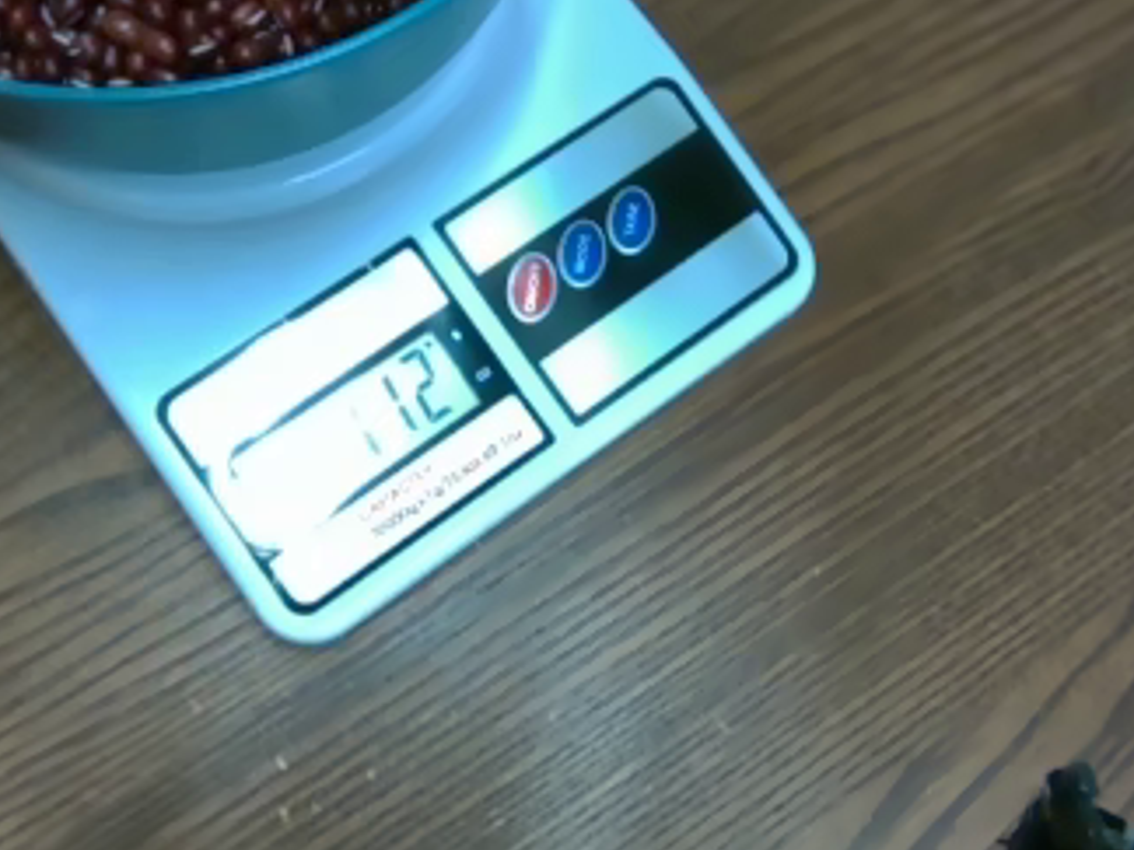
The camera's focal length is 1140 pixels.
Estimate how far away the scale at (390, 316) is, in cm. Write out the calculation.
Actual span ≈ 15.1 cm
Opposite edges: (105, 388), (645, 18)
Apparent span = √((645 - 105)² + (388 - 18)²) = 655 px
Distance = focal length × actual span / apparent span = 1140 × 15.1 / 655 = 26.3 cm
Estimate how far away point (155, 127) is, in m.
0.18
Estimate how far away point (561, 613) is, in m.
0.26
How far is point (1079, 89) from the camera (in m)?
0.30
